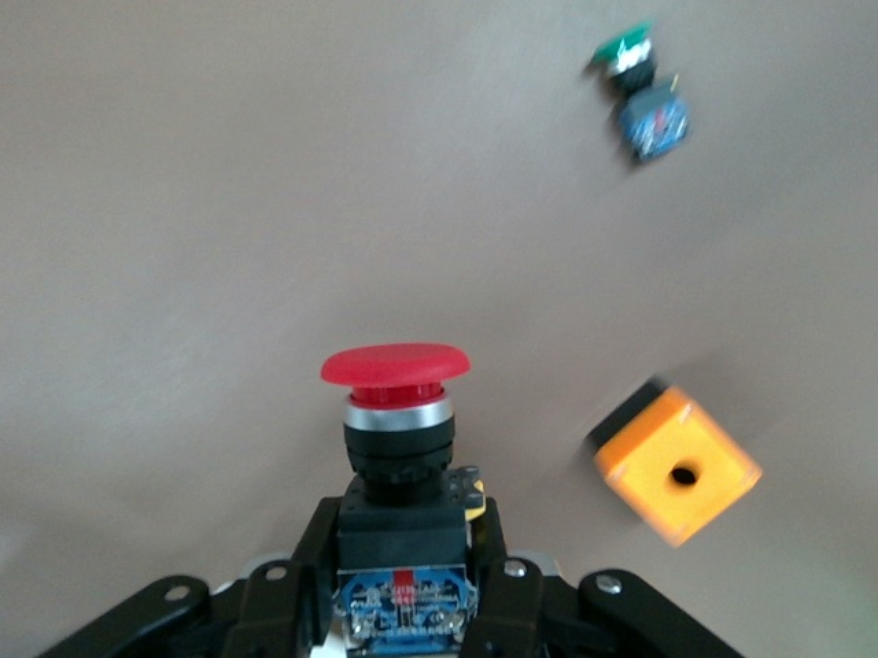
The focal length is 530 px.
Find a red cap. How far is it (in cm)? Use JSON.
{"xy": [394, 376], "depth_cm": 13.4}
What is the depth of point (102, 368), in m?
0.418
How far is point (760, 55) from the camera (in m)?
0.357
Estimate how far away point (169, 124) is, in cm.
37.6
